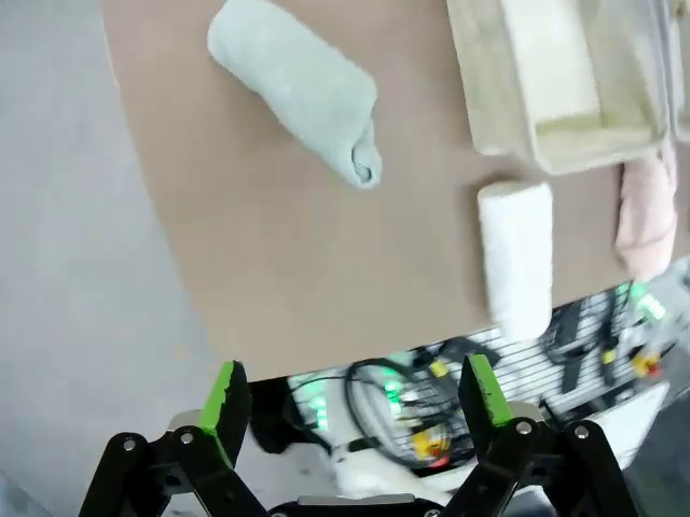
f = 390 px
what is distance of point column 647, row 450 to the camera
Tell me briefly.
It's about 90.5 in away.
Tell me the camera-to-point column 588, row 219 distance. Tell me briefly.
I'd say 19.9 in.
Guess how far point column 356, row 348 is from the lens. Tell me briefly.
Approximately 22.1 in.
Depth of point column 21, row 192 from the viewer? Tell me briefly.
It's 46.9 in away.
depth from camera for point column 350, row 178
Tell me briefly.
The depth is 9.6 in.
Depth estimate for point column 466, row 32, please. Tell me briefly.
Approximately 14.3 in.
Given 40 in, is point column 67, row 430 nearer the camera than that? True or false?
False.
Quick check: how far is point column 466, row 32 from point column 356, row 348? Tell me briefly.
Around 17.4 in.
